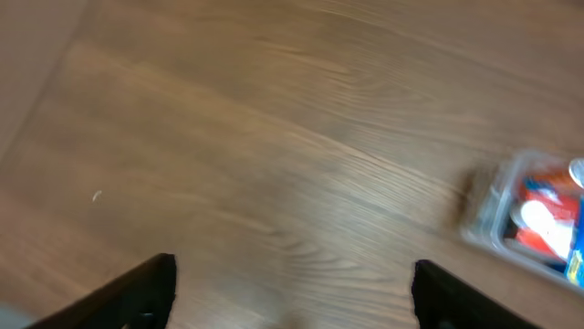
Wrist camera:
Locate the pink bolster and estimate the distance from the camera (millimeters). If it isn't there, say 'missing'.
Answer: missing
